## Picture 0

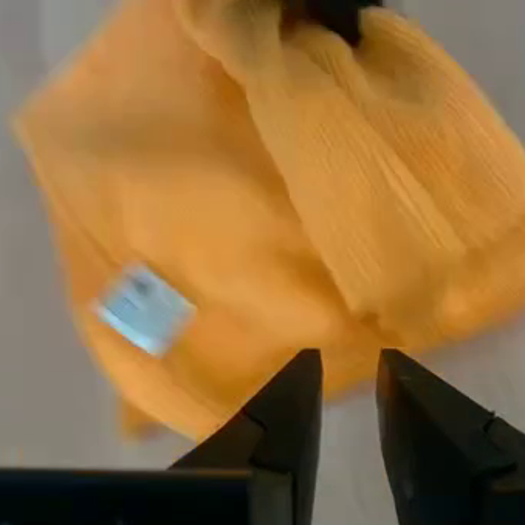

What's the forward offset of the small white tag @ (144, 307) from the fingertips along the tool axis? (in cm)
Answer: 4.6 cm
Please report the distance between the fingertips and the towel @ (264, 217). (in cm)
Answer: 6.4 cm
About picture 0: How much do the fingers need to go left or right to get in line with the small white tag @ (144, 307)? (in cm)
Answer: left 5.8 cm
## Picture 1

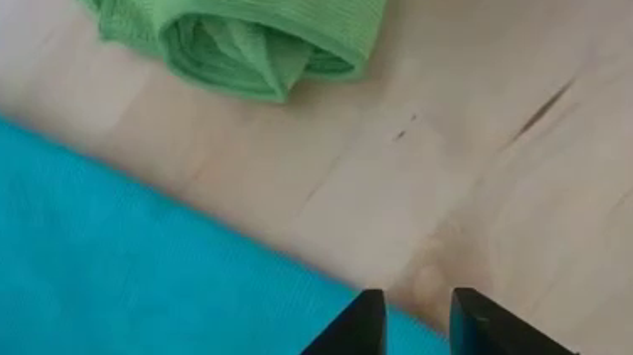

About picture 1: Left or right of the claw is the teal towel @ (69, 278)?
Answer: left
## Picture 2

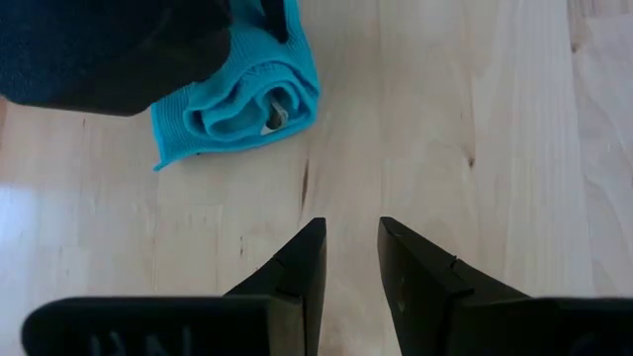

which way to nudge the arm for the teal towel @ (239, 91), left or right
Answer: left
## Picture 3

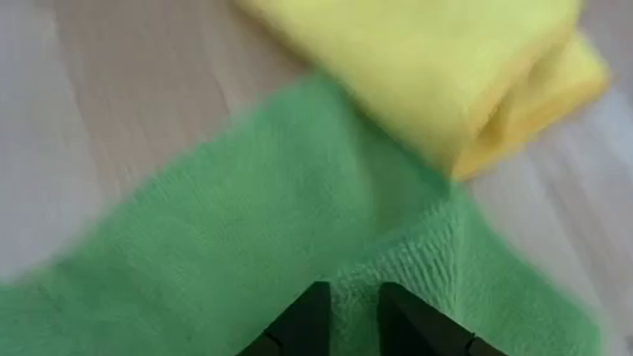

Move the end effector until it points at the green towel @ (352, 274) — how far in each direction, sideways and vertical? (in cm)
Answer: left 0.0 cm / up 0.2 cm
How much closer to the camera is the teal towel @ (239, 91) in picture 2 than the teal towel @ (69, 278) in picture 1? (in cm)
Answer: 8.3 cm
